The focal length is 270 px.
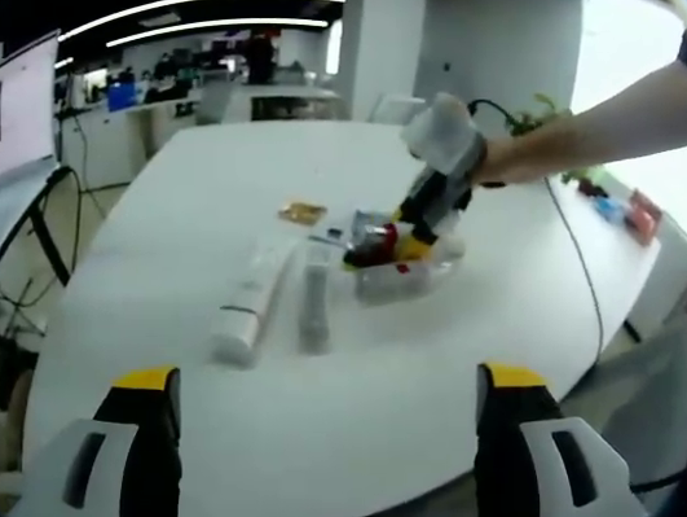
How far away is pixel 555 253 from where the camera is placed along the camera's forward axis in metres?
0.46

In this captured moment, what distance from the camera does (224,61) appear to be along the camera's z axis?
3.56 meters

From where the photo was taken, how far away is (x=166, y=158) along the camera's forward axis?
0.62 metres

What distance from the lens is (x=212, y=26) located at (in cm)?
324.0

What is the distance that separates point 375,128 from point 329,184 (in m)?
0.64

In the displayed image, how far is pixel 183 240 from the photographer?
0.36 metres

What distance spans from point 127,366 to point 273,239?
0.26m

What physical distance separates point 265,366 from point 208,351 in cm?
5.9

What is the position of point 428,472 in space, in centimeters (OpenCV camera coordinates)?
(7.2, 17.5, 16.8)

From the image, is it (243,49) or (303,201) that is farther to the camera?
(243,49)

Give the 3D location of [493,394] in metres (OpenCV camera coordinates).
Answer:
(0.055, 0.050, 0.081)

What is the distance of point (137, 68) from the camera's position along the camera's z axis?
311.0cm

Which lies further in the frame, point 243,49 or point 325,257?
point 243,49

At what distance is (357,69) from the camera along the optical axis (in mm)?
2351

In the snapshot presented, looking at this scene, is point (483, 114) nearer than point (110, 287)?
No

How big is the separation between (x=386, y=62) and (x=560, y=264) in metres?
2.86

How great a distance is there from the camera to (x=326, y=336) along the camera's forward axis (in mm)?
271

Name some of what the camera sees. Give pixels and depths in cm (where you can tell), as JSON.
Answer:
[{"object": "big white table", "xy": [335, 413], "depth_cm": 20.8}, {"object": "clear tray", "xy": [410, 274]}, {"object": "white tube", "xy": [247, 303], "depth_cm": 25.1}, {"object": "slim grey box", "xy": [317, 301], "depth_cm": 26.9}]
